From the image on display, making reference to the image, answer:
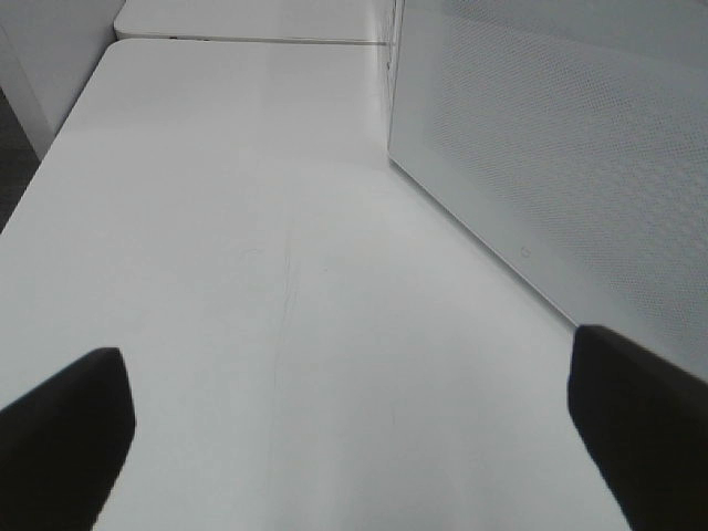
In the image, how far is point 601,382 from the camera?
0.356 ft

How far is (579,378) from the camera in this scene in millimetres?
118

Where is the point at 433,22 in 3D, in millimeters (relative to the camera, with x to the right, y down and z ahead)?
(62, -168, 421)

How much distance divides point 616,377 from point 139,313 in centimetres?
38.8

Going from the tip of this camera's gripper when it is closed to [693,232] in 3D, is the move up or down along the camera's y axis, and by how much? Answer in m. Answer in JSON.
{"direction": "up", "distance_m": 0.037}

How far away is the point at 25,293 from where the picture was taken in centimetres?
43.5

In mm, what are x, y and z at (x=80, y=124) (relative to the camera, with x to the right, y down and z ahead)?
(-287, -124, 582)

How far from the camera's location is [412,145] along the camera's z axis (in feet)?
1.68

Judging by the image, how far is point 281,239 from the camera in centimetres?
48.1

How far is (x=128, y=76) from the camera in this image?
2.110ft

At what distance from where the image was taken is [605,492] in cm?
34.6

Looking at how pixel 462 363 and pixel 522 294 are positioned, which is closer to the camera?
pixel 462 363

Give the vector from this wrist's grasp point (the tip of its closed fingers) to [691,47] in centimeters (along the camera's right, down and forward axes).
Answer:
(16.9, -12.8, 15.3)

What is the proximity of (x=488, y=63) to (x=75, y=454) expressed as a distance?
1.203 feet

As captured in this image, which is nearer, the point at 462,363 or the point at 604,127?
the point at 604,127

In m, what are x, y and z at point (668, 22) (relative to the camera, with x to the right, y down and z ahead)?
(0.160, -0.111, 0.279)

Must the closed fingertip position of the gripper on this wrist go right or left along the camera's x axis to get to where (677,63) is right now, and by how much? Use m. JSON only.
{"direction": "right", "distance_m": 0.167}

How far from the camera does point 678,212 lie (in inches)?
12.42

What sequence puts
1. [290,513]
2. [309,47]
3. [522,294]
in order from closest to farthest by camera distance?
[290,513]
[522,294]
[309,47]

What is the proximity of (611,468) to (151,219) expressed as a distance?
45.4cm

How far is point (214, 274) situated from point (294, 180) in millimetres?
132

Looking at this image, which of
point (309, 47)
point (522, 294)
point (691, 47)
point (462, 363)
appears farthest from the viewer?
point (309, 47)

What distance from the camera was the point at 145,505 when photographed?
0.33 m

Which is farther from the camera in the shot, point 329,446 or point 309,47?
point 309,47

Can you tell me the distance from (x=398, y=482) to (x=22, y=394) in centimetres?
26.3

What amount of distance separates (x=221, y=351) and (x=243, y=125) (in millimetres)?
277

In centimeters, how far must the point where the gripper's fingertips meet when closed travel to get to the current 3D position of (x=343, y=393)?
27.6
